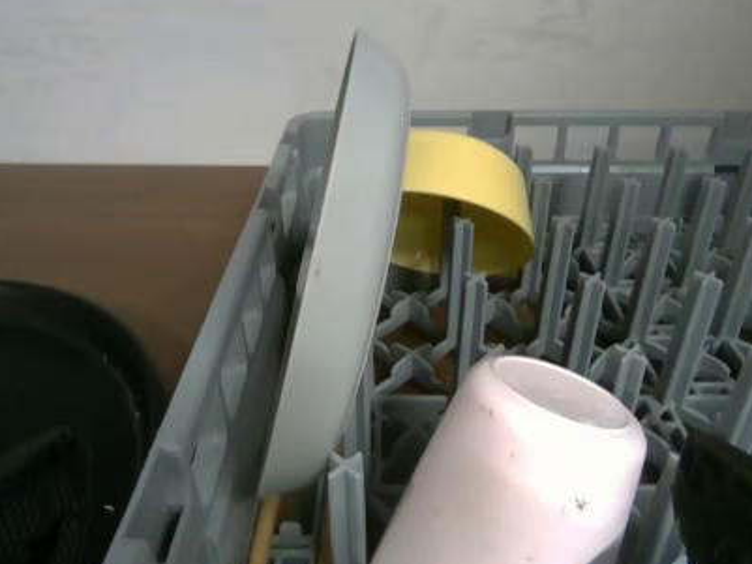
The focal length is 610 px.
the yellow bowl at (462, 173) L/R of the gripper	right
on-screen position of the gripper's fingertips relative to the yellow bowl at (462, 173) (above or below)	below
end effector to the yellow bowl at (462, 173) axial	8.8 inches
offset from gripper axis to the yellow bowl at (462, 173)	1.6 inches to the right; 1.1 inches down
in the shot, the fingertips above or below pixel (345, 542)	above
